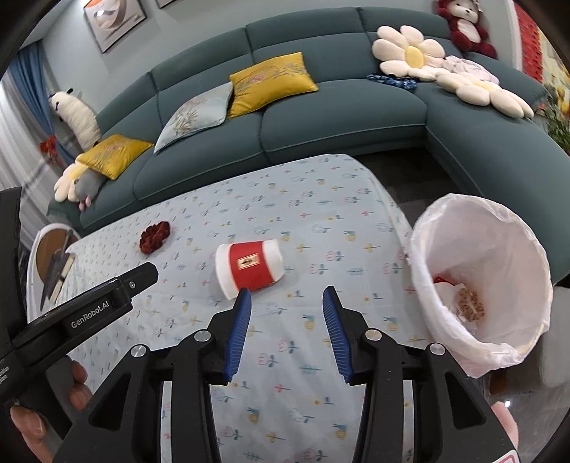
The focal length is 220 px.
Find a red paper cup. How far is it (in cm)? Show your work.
Location: (252, 266)
Edges: (216, 274), (282, 256)
Size in the image = sqrt((282 - 216)^2 + (274 - 256)^2) = 68 px
True size: about 9.0 cm
Depth = focal length * true size / size in the image = 220 * 9.0 / 68 = 29.1 cm
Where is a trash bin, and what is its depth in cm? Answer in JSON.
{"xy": [472, 242], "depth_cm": 29.6}
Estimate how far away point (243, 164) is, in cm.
84.5
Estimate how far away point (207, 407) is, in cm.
4.8
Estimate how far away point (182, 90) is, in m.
1.079
